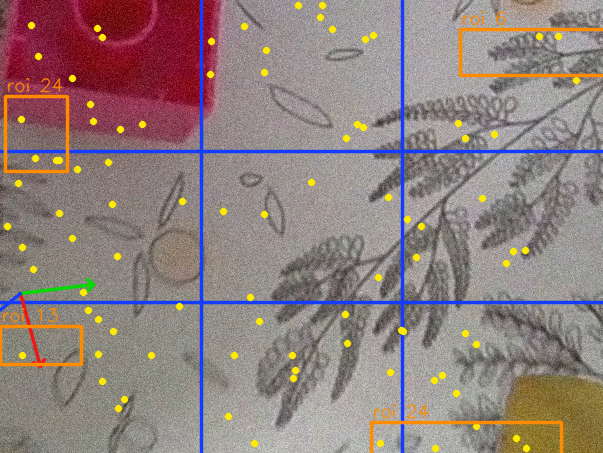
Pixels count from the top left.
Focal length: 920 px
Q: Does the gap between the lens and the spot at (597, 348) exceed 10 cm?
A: Yes
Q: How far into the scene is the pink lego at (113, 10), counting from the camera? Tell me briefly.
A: Depth: 13.9 cm.
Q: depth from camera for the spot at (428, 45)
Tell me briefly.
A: Somewhere near 17.5 cm.
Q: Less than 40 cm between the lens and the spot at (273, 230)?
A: Yes
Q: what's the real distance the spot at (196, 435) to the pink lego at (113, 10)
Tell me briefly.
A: Just about 6.8 cm.
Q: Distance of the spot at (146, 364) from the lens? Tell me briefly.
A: Somewhere near 14.8 cm.
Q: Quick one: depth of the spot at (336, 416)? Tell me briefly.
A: Depth: 15.7 cm.
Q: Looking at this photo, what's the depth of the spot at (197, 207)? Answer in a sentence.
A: I'd estimate 15.5 cm.
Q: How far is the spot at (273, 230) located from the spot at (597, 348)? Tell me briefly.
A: Best guess: 6.2 cm.
